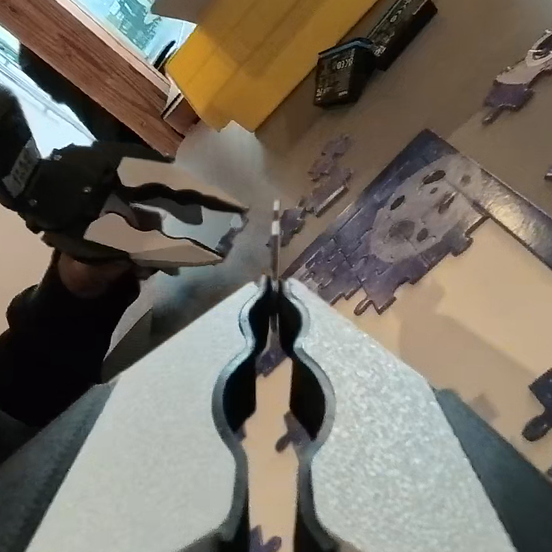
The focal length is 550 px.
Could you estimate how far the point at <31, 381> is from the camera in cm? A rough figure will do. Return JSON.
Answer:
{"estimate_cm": 46}
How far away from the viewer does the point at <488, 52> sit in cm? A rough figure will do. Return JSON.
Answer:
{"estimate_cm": 31}
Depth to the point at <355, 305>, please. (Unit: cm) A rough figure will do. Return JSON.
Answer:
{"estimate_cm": 27}
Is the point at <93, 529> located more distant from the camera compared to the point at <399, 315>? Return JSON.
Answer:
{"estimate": false}
